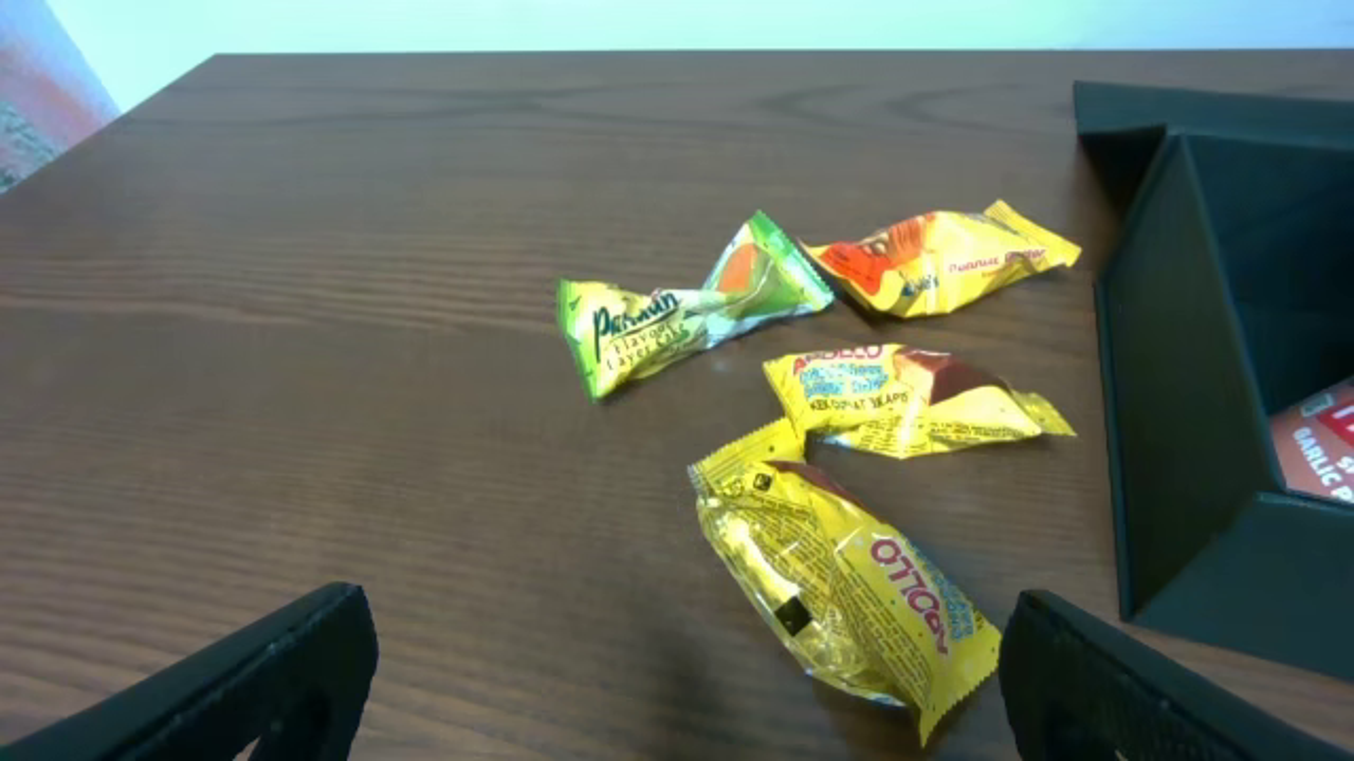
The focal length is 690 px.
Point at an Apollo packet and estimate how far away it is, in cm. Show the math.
Position in the image: (938, 261)
Endpoints: (932, 212), (958, 308)
Size in the image = sqrt((958 - 932)**2 + (308 - 212)**2) = 99 px
True size ~ 4.6 cm
Depth = focal length * true size / size in the image = 690 * 4.6 / 99 = 32.1 cm
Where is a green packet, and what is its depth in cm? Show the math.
Position in the image: (631, 330)
Endpoints: (569, 343), (799, 251)
Size in the image = sqrt((799 - 569)**2 + (343 - 251)**2) = 248 px
True size ~ 11.3 cm
Depth = focal length * true size / size in the image = 690 * 11.3 / 248 = 31.4 cm
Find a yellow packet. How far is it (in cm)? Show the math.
Position in the image: (881, 626)
Endpoints: (710, 457), (955, 703)
Size in the image = sqrt((955 - 710)**2 + (703 - 457)**2) = 347 px
True size ~ 10.4 cm
Depth = focal length * true size / size in the image = 690 * 10.4 / 347 = 20.7 cm
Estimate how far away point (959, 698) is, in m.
0.196
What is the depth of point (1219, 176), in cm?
27.8
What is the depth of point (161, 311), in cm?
36.9
